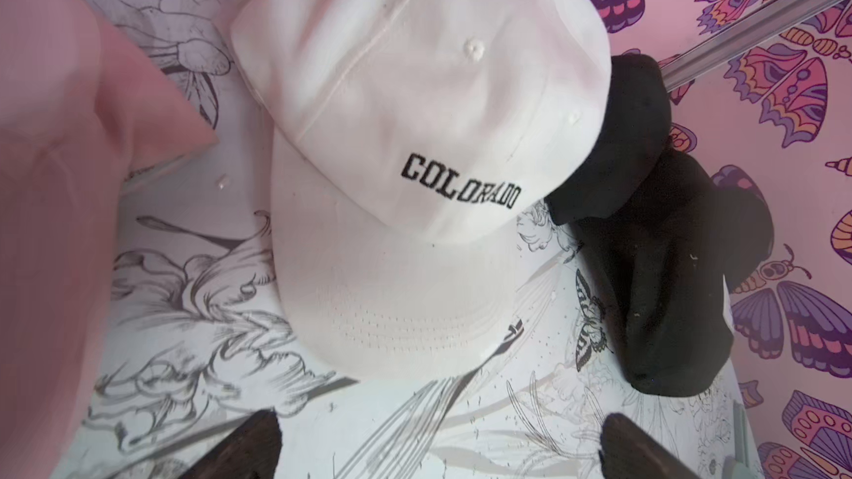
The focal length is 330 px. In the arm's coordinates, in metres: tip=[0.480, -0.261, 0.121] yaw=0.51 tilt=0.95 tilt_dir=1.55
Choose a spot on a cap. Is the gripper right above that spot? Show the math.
Cap: pixel (426, 70)
Spot straight below the gripper: (326, 396)
Gap right in the picture ≈ 0.002 m
Gap up in the picture ≈ 0.132 m
Picture right, in the arm's axes = (cos(yaw), sin(yaw)) = (cos(0.51), sin(0.51)) = (0.873, 0.488)
Picture up, in the arm's axes = (-sin(yaw), cos(yaw)) = (-0.488, 0.873)
Move = gap right × picture right + gap up × picture up = 0.002 × (0.873, 0.488) + 0.132 × (-0.488, 0.873) = (-0.063, 0.116) m
New position = tip + move = (0.480, -0.261) + (-0.063, 0.116) = (0.417, -0.145) m
Distance to move = √((-0.063)² + 0.116²) = 0.132 m
Lined up (within 0.02 m)? 0.132 ≥ 0.02, so no
